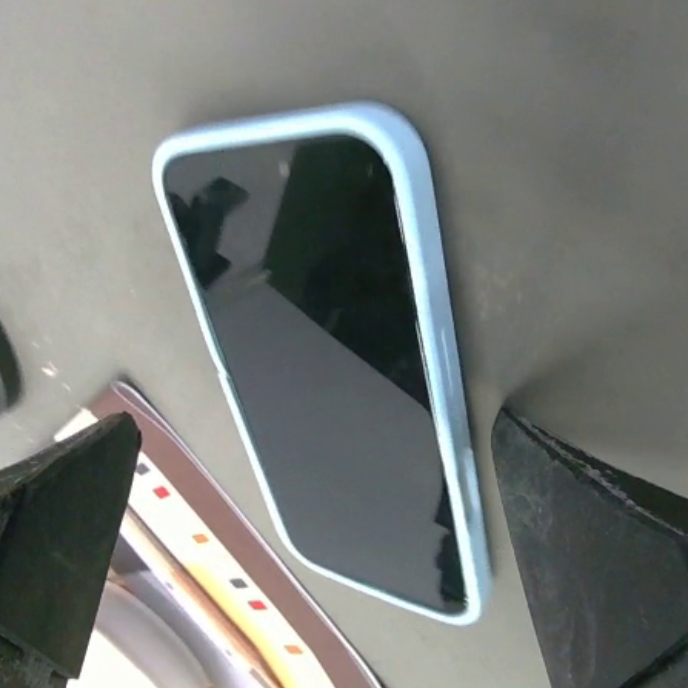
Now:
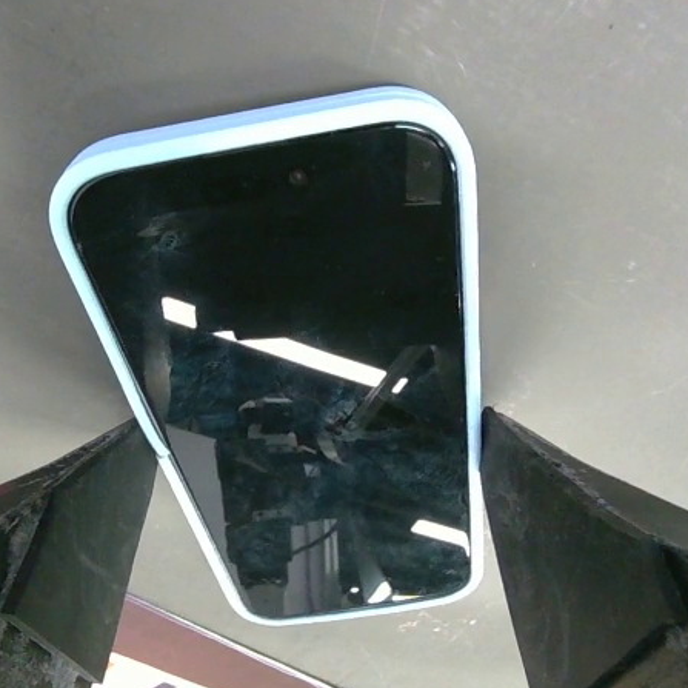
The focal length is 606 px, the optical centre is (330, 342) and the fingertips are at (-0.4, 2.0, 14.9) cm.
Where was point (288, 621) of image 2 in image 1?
[324, 571]
